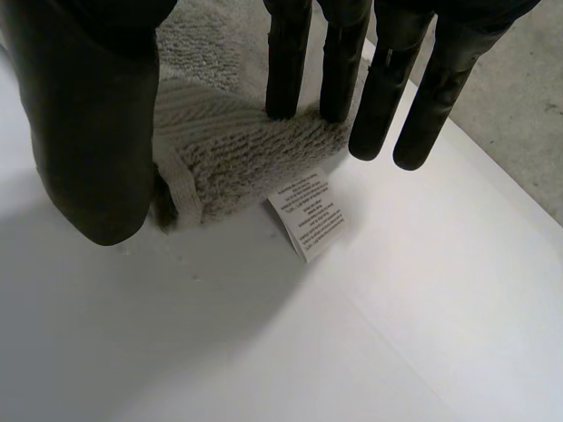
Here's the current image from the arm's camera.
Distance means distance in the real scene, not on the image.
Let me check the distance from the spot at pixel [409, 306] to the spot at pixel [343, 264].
Roughly 2.4 inches
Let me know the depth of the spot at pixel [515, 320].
Roughly 12.6 inches
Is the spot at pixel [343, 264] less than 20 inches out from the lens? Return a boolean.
True
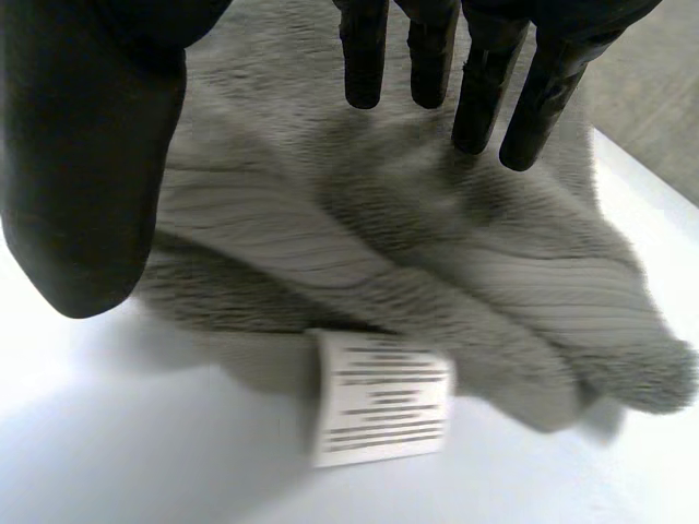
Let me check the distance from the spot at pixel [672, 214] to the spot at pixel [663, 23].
Roughly 10.3 inches
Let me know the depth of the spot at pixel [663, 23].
Roughly 21.7 inches
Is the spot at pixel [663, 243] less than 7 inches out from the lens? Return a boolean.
False
